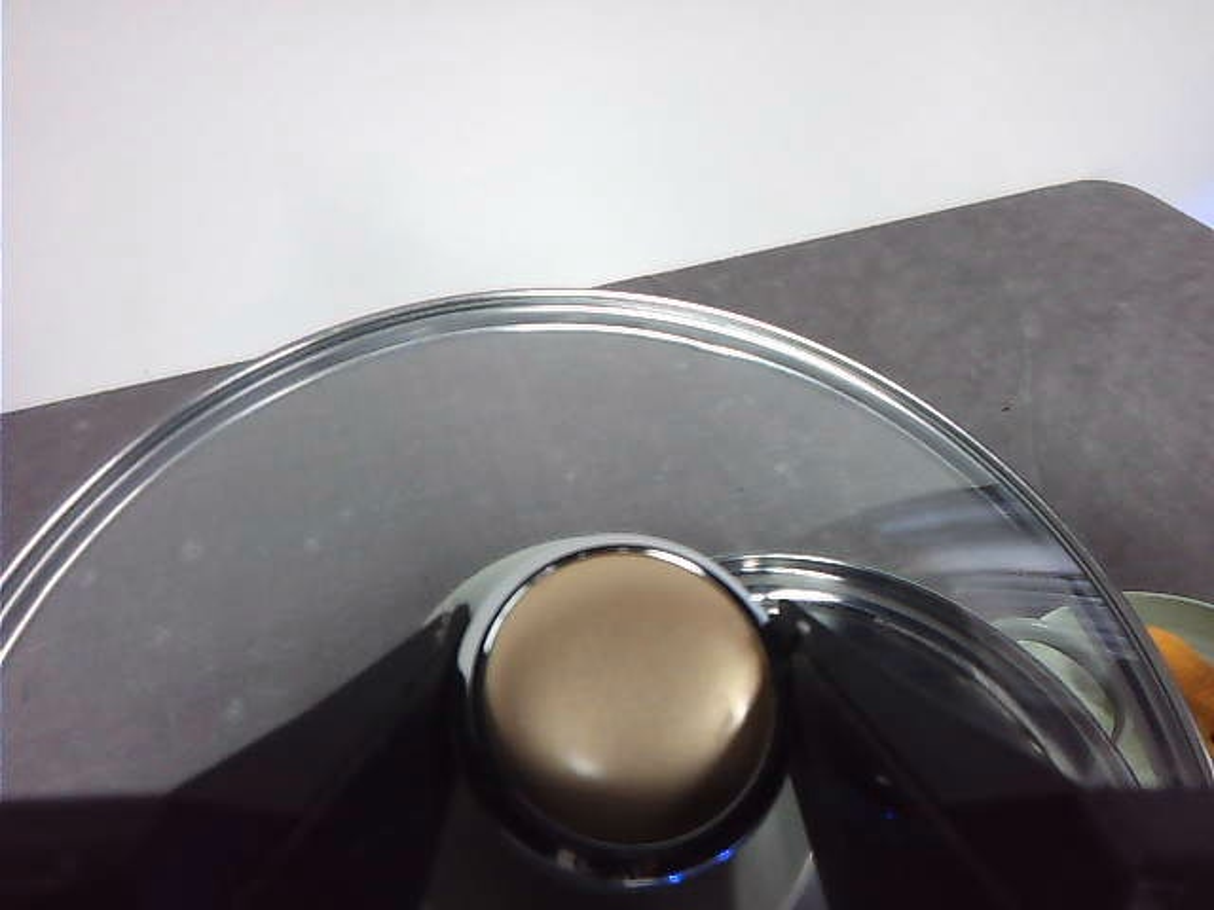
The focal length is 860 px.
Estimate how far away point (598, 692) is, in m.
0.11
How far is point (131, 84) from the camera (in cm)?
56.2
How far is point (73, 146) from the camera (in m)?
0.57
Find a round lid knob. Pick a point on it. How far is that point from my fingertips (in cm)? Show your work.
Where the fingertips would meet: at (620, 629), depth ≈ 13.3 cm
Round lid knob: at (630, 706), depth ≈ 10.7 cm
Forward = object depth - fingertip depth = 10.7 - 13.3 = -2.6 cm
Right of the fingertips ≈ 0.1 cm
Down from the fingertips ≈ 0.4 cm
Total distance = √(forward² + right² + down²) = √((-2.6)² + 0.1² + 0.4²) = 2.6 cm
